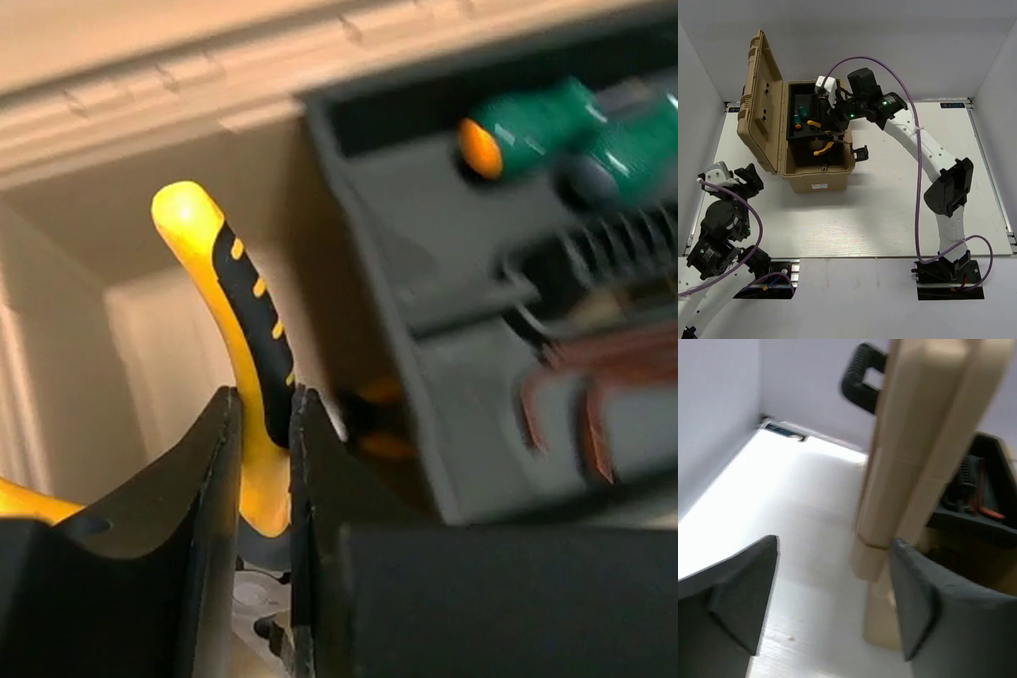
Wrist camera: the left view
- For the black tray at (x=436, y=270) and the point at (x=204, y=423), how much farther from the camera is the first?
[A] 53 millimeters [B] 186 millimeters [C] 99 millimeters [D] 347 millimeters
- B
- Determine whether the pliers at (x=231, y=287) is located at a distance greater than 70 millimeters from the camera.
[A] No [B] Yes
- B
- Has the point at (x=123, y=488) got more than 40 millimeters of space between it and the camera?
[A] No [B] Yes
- B
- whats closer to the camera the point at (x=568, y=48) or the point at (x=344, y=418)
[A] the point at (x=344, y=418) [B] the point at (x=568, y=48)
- B
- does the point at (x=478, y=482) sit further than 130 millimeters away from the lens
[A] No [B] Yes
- B
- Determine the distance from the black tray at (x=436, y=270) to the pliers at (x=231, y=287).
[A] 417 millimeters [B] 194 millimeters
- B
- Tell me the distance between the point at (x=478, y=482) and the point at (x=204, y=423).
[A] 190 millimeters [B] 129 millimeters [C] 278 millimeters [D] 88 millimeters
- A
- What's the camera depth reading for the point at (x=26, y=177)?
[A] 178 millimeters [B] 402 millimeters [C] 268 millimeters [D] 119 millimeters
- C
